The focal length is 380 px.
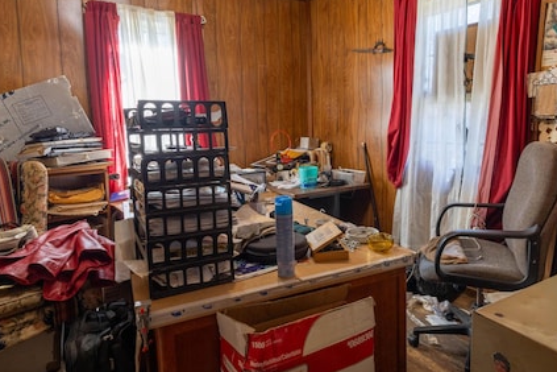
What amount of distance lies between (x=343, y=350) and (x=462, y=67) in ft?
7.04

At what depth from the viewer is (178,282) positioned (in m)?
1.17

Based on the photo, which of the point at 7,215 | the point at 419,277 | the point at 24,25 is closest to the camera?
the point at 419,277

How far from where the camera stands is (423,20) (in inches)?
105

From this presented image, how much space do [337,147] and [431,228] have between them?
4.27ft

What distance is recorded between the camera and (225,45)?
361cm

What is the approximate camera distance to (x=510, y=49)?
2.14 m

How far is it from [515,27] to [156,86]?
2.74 meters

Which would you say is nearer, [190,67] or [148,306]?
[148,306]

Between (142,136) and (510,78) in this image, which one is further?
(510,78)

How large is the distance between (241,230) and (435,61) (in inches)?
80.4

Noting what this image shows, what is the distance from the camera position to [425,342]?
2.13 m

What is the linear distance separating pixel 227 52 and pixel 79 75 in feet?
4.16

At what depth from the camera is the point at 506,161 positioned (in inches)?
86.0

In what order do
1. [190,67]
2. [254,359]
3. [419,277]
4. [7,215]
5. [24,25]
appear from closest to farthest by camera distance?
[254,359], [419,277], [7,215], [24,25], [190,67]

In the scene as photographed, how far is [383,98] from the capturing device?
3199 mm

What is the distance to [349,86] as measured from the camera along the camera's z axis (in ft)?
11.6

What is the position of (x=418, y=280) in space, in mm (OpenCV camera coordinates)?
(721, 478, 1941)

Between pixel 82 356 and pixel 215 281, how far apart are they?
0.83 metres

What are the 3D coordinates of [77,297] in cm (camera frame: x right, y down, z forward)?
(-98, 54, 201)

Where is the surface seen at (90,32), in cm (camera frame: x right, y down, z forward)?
(-145, -120, 300)

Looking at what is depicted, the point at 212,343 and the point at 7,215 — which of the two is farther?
the point at 7,215

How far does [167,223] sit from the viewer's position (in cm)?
112
